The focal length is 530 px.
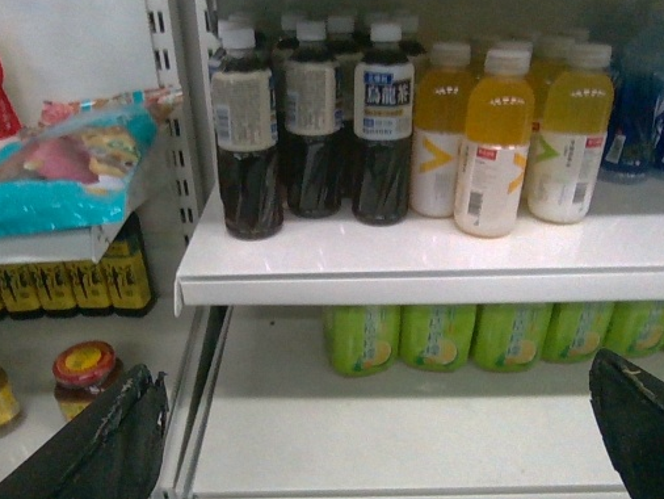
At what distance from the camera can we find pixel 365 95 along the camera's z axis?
54.0cm

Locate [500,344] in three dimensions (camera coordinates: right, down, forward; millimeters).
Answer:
(233, 132, 738)

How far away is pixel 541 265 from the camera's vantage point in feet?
1.739

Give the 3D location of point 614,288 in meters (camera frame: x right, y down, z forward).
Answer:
(0.281, 0.038, 0.528)

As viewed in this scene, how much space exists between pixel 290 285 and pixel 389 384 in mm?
299

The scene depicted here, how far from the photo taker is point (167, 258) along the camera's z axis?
2.954 ft

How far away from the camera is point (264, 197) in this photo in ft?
1.835

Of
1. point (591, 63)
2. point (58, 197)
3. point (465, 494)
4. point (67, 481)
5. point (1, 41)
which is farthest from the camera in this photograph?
point (1, 41)

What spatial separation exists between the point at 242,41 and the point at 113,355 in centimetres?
40.4

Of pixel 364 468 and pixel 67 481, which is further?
pixel 364 468

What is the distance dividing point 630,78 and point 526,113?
0.803 ft

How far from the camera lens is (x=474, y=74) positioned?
553mm

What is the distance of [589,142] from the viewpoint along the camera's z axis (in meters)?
0.553

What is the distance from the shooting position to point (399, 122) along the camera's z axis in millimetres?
551

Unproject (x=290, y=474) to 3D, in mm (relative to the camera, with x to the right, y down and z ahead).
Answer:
(-50, 268, 623)

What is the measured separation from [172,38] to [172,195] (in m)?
0.241

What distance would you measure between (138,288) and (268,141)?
447mm

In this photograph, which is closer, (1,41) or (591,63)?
(591,63)

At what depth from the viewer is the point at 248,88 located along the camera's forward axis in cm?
50.2

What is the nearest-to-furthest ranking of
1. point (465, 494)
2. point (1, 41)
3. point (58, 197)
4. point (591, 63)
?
point (58, 197)
point (591, 63)
point (465, 494)
point (1, 41)

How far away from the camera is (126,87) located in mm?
762

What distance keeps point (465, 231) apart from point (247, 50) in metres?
0.295

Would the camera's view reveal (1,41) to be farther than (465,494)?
Yes
